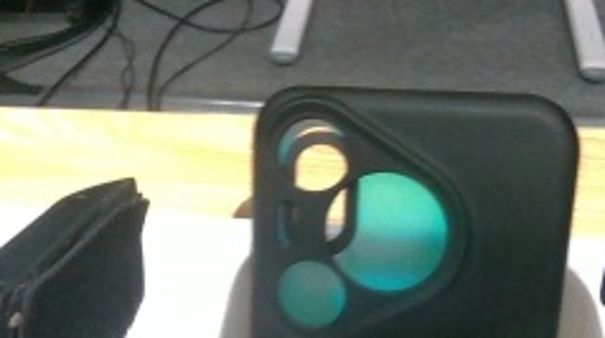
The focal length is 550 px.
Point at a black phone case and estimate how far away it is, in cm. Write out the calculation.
Location: (405, 301)
Endpoints: (254, 286), (559, 291)
Apparent size = √((559 - 254)² + (291 - 286)²) = 305 px
Physical size ≈ 7.4 cm
Depth = focal length × physical size / apparent size = 550 × 7.4 / 305 = 13.3 cm
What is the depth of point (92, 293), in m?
0.08
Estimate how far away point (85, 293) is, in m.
0.07
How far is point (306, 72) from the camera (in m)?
1.37
